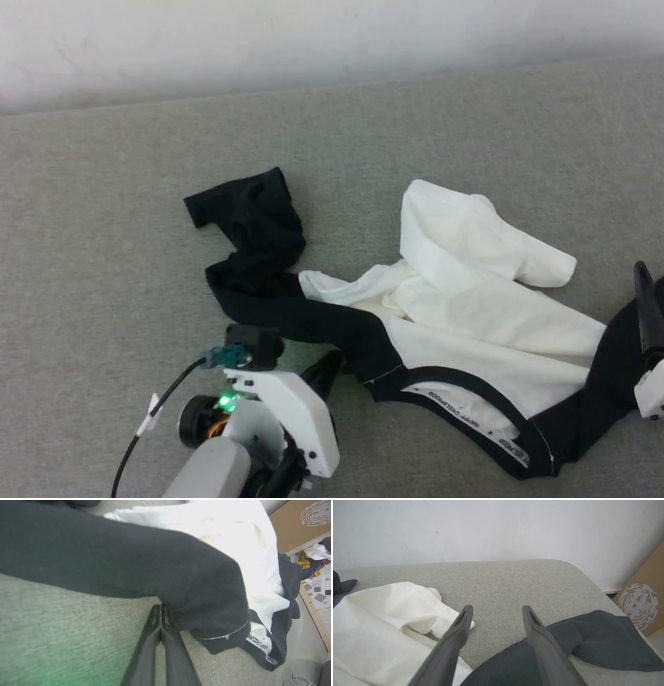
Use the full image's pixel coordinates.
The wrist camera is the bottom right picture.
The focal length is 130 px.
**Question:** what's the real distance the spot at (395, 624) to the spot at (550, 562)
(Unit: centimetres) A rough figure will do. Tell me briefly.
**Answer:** Around 40 cm.

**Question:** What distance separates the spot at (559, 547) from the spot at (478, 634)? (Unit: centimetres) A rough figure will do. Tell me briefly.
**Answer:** About 50 cm.

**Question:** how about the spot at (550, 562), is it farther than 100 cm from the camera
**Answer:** No

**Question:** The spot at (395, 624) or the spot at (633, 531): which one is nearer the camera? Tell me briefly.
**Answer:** the spot at (395, 624)

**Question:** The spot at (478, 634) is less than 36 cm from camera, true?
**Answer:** Yes

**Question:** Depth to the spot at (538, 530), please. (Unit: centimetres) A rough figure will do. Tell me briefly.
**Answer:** Roughly 47 cm from the viewpoint.

